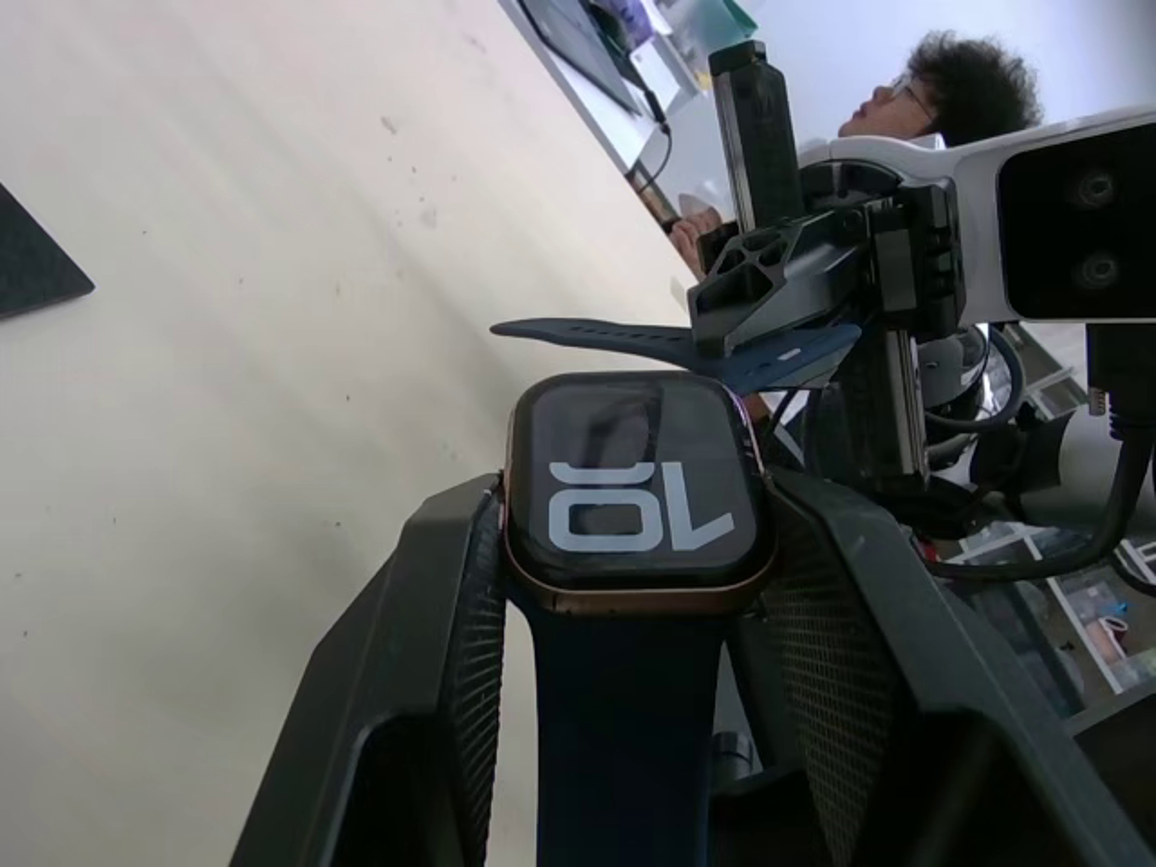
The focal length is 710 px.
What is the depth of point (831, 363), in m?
0.154
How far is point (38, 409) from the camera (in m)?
0.133
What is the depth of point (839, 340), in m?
0.153
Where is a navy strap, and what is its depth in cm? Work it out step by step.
Pixel: (624, 685)
Edge pixels: (539, 736), (710, 736)
Apparent size = 710 - 539 = 171 px
Physical size ≈ 2.2 cm
Distance = focal length × physical size / apparent size = 710 × 2.2 / 171 = 9.1 cm
